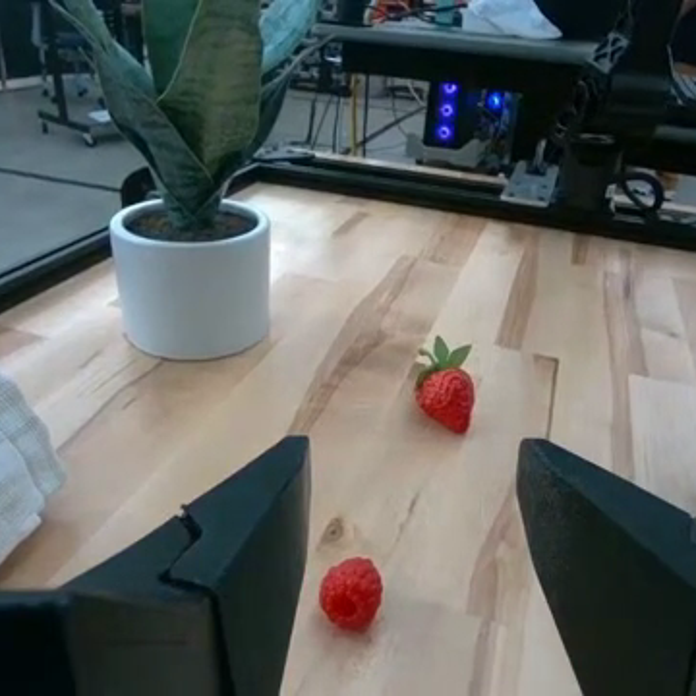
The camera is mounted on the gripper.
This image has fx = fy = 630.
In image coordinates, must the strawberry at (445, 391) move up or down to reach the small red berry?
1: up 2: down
2
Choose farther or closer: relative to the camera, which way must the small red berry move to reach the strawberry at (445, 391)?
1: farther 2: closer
1
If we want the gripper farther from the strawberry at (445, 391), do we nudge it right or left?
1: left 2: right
1
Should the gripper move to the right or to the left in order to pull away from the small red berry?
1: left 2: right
2
